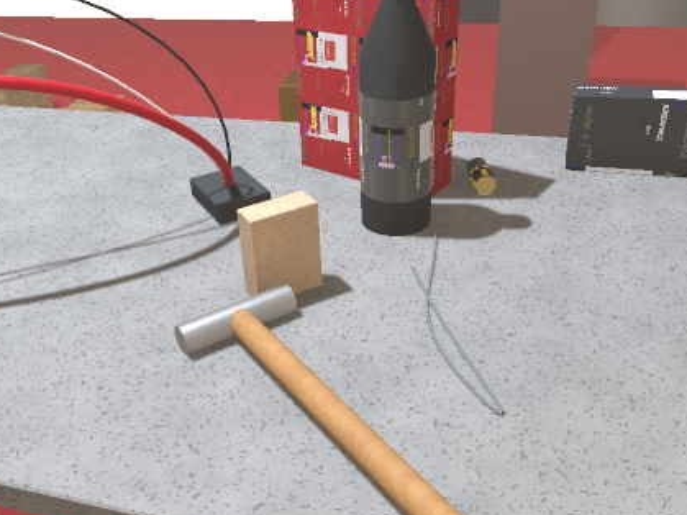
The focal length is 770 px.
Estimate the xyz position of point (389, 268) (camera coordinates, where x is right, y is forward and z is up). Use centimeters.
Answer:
(4.5, 77.2, -1.1)

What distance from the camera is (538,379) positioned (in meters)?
0.623

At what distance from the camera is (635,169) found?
0.932 metres

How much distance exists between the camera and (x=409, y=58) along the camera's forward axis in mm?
731

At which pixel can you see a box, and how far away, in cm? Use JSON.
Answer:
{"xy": [281, 243], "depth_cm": 70.0}

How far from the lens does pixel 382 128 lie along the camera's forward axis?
767mm

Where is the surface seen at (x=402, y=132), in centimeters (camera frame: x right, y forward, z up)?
(5.8, 76.6, 12.4)

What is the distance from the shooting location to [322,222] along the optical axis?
85.9cm

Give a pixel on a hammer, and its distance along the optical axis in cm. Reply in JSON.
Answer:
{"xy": [328, 410], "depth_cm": 56.1}

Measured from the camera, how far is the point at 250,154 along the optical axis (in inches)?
40.44

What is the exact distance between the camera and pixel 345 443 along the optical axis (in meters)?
0.542

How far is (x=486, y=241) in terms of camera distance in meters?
0.811

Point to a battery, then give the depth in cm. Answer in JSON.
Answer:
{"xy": [481, 176], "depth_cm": 88.9}

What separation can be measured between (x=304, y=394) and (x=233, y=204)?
0.334 meters
